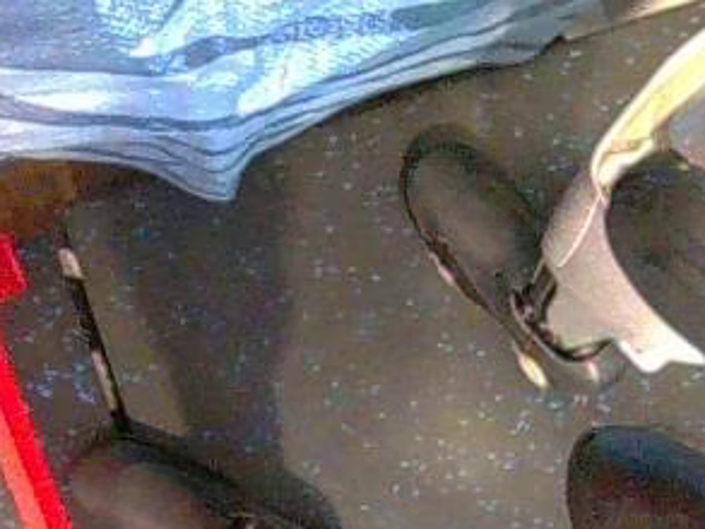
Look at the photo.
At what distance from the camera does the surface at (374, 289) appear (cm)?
67.3 centimetres.

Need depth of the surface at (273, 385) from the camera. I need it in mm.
666 millimetres.

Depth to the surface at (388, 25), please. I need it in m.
0.367 metres.

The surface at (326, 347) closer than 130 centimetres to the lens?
Yes.

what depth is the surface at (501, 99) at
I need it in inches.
27.0 inches.

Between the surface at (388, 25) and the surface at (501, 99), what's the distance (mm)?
330 millimetres.

